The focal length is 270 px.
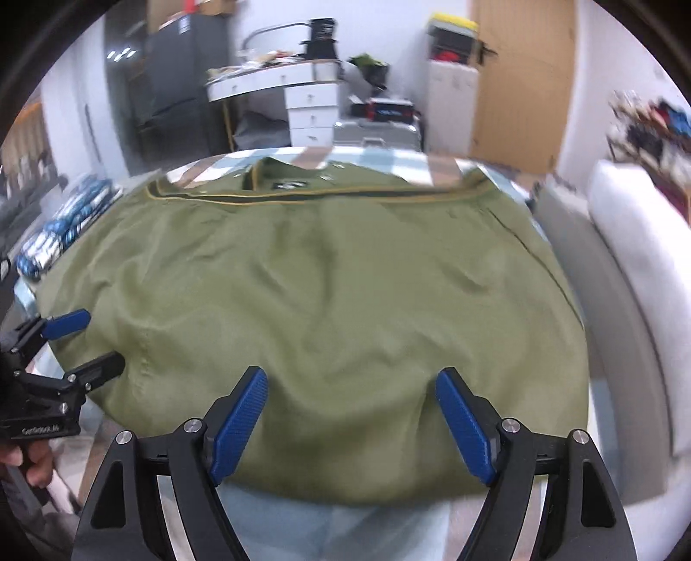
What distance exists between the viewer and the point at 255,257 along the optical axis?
0.187 m

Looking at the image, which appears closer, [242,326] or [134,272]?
[242,326]

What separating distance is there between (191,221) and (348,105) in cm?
162.2

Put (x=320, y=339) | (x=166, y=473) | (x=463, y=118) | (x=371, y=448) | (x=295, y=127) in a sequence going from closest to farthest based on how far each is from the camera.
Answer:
(x=166, y=473) → (x=371, y=448) → (x=320, y=339) → (x=463, y=118) → (x=295, y=127)

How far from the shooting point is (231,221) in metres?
0.231

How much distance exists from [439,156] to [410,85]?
60.34 inches

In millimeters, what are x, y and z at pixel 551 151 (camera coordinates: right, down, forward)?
(1582, -1176, 1441)

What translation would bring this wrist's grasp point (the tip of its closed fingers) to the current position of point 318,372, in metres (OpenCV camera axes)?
(-0.018, -0.001, -0.006)

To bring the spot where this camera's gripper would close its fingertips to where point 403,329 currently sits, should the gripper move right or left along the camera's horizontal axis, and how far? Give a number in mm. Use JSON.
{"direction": "right", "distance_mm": 24}

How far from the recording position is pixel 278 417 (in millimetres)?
108

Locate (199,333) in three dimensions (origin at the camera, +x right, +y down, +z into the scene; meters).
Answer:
(-0.092, 0.021, 0.137)

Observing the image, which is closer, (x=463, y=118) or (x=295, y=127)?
(x=463, y=118)

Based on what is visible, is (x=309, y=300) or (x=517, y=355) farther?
(x=309, y=300)

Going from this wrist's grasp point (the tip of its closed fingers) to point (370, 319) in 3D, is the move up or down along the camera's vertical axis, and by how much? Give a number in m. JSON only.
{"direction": "up", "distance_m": 0.025}

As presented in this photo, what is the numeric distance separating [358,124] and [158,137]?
1.777 meters

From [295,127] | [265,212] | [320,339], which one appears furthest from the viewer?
[295,127]

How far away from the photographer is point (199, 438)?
61 mm

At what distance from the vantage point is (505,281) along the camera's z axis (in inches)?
6.16

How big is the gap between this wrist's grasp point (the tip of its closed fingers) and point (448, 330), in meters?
0.052

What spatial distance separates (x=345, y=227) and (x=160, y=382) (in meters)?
0.173

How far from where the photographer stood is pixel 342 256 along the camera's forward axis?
7.14 inches

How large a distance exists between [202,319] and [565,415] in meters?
0.216

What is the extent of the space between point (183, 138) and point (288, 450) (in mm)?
2295

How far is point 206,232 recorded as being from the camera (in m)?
0.219

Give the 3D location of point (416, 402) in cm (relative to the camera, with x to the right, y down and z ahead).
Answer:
(2.8, 4.7, 11.0)

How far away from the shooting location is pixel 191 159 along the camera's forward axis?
161.1cm

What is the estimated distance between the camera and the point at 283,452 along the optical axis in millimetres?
100
